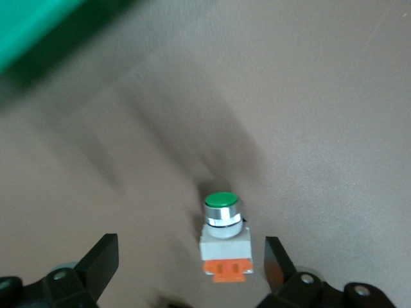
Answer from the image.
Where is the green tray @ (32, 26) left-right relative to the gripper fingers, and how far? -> Left 10.1 centimetres
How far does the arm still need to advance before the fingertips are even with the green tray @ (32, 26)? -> Around 0.6 centimetres
